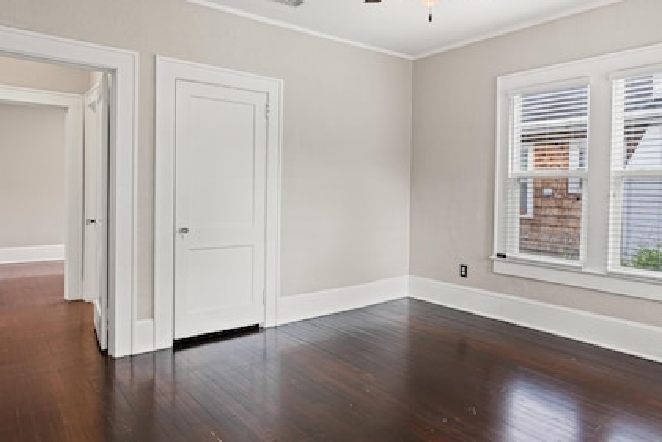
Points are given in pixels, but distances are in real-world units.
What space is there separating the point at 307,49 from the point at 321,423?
3418mm

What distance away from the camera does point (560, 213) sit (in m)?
4.08

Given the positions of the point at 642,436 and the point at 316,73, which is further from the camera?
the point at 316,73

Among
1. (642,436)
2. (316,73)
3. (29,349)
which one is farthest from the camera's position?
(316,73)

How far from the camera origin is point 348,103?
495 centimetres

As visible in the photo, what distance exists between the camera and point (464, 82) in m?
4.83

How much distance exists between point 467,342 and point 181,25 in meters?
3.53

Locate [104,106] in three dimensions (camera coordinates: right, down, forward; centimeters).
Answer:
(-182, -94, 391)

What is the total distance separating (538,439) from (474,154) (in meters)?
2.98

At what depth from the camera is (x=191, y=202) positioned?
400cm

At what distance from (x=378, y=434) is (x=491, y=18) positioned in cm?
355

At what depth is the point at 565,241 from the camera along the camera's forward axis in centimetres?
406

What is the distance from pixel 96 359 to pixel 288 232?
1874mm

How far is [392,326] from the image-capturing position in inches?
176

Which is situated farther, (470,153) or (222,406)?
(470,153)

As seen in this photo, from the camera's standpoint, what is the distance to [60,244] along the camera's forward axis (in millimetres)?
8644

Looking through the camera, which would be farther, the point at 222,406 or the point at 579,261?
the point at 579,261

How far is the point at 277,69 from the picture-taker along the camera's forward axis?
442cm

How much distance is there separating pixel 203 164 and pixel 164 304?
1.18 meters

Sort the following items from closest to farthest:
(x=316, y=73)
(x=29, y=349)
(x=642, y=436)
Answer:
(x=642, y=436)
(x=29, y=349)
(x=316, y=73)

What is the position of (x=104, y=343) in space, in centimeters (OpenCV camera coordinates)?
(-175, 95, 386)

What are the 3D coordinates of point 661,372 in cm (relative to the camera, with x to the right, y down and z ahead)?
(239, 109, 330)

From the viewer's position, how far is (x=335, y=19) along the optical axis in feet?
14.0
